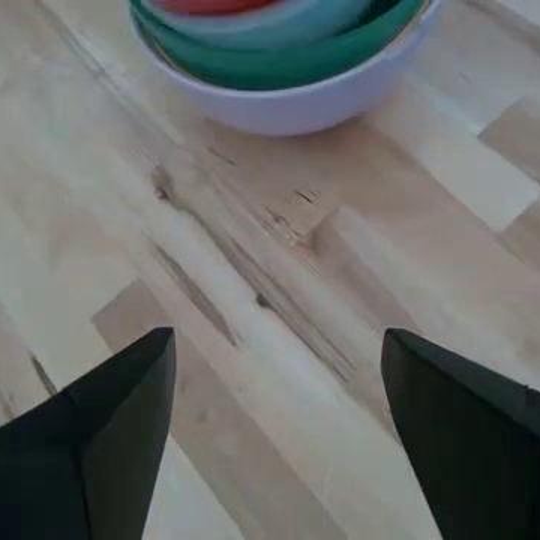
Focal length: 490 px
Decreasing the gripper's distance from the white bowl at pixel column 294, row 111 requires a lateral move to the right.
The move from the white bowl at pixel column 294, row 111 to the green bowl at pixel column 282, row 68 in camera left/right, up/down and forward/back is 0.8 centimetres left, 1.3 centimetres up and 2.2 centimetres back.
